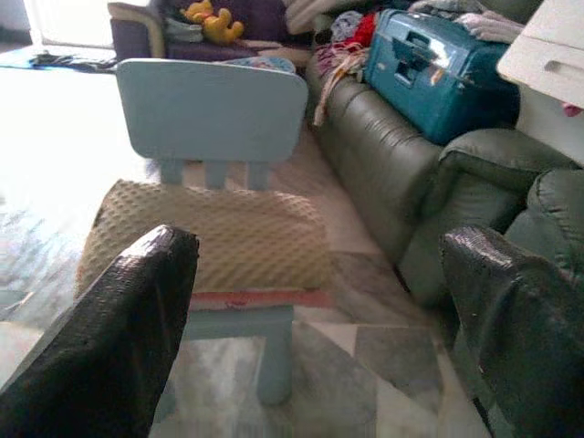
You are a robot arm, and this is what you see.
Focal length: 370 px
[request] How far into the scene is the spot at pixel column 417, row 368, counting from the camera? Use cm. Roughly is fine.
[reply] about 100 cm
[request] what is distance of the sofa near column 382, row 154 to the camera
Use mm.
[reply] about 1178 mm
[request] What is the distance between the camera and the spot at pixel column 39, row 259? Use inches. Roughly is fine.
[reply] about 44 in
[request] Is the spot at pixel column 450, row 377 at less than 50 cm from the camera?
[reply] no
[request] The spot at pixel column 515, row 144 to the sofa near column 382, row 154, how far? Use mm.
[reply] about 415 mm
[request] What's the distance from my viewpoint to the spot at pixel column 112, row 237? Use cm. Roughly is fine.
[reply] about 64 cm
